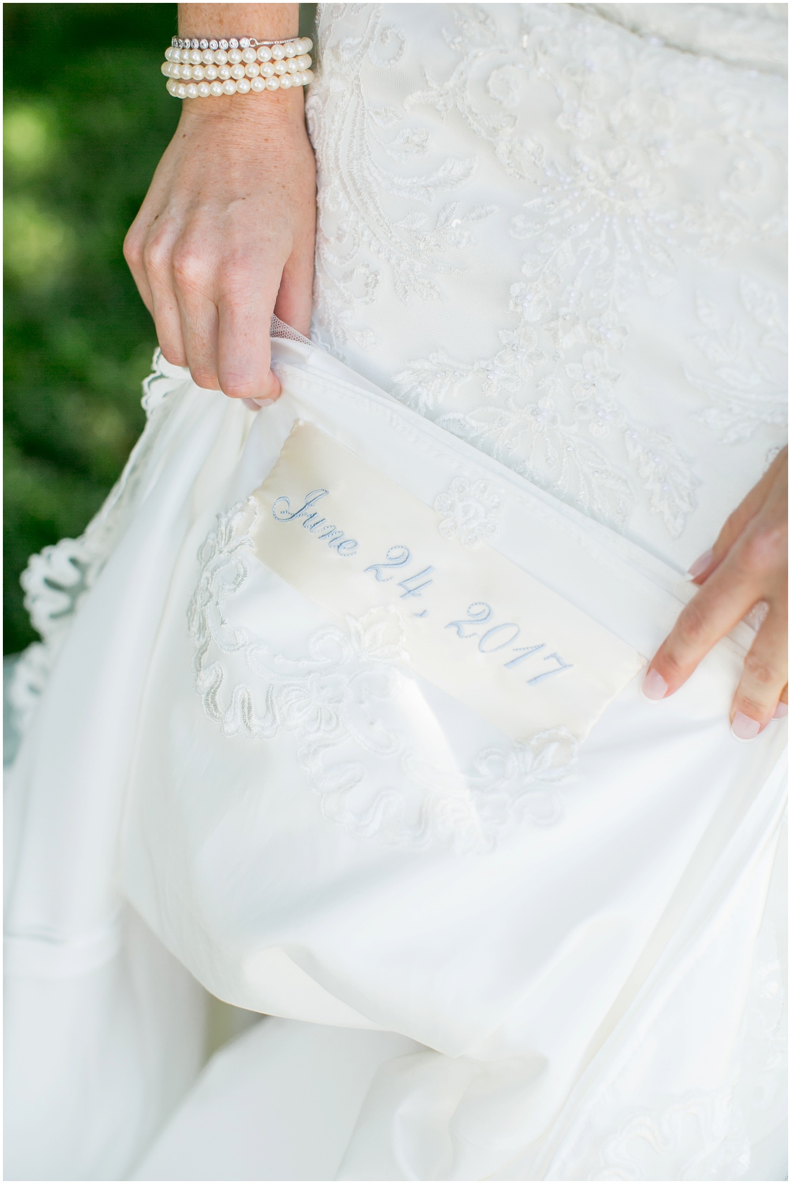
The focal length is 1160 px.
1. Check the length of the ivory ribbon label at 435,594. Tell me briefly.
Approximately 161 millimeters.
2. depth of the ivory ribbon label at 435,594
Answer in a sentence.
The camera is 462 millimeters from the ivory ribbon label at 435,594.
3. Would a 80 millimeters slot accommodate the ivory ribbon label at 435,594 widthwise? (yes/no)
yes
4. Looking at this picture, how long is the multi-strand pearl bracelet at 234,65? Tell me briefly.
Approximately 64 millimeters.
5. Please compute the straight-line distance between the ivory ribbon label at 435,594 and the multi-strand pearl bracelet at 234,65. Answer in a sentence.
They're about 244 millimeters apart.
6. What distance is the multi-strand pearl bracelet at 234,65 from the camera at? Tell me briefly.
Estimated at 498 millimeters.
